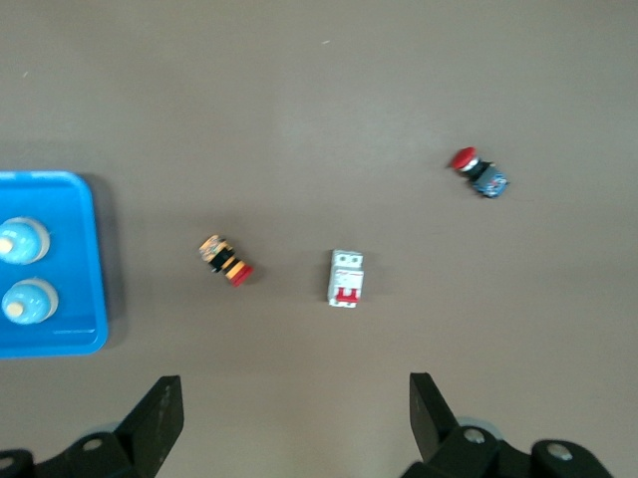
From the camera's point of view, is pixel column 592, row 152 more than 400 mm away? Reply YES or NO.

YES.

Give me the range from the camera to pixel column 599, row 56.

Somewhere near 543 mm.

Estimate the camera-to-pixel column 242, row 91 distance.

Approximately 530 mm.

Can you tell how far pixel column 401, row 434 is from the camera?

Around 643 mm.

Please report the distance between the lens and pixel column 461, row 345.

617 mm.

